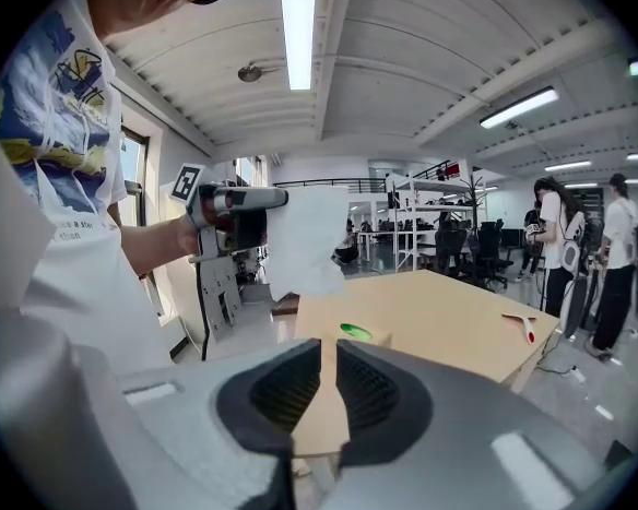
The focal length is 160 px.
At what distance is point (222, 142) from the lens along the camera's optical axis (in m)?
2.343

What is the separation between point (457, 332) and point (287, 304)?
88.64 inches

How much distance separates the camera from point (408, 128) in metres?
2.260

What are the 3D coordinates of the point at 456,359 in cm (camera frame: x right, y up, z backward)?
(36.8, -28.5, -31.5)

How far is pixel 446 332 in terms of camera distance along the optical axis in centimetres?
44.1

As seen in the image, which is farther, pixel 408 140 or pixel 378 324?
pixel 408 140

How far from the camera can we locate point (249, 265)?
10.690 ft

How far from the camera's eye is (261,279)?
11.040ft

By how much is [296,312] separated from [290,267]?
2.213 m

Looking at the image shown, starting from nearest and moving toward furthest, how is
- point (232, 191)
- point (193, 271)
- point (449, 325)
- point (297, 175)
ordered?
point (232, 191)
point (449, 325)
point (193, 271)
point (297, 175)

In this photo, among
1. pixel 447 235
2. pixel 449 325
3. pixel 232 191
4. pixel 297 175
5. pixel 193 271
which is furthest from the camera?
pixel 297 175

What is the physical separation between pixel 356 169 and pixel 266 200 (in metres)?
7.130

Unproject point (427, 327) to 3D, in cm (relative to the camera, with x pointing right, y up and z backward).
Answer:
(39.6, -26.5, -50.3)

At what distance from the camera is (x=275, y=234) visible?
0.242 meters

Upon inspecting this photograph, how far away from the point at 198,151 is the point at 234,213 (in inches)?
117.53

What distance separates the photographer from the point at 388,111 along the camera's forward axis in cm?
189.6

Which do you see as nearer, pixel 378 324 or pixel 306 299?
pixel 378 324

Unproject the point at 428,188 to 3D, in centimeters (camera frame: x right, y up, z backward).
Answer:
(204.6, 126.7, -260.8)

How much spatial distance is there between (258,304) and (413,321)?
2593 millimetres

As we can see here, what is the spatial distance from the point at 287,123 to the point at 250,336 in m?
3.072

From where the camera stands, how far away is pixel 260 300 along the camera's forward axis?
2786mm

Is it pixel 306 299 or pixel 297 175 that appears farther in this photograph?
pixel 297 175

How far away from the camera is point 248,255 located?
3.217 m
